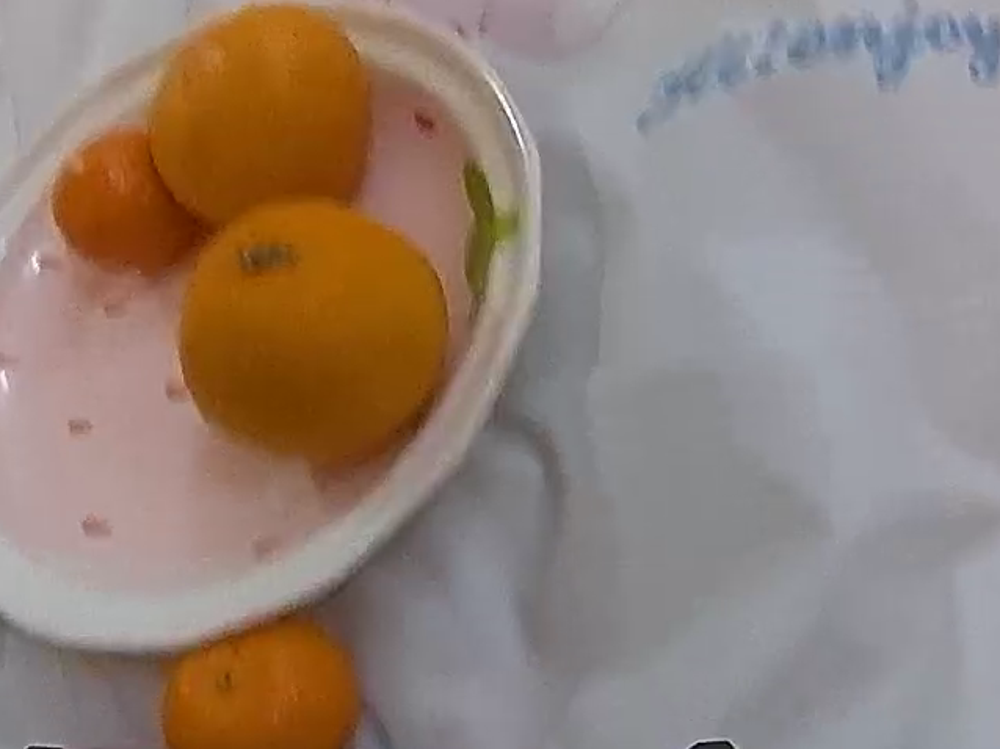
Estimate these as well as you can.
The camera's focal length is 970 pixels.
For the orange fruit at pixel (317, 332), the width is 6 cm.
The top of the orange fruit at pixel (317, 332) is 4 cm above the tabletop.
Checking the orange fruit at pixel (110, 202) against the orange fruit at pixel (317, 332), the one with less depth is the orange fruit at pixel (317, 332).
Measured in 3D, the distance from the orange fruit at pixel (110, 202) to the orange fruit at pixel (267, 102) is 6 cm.
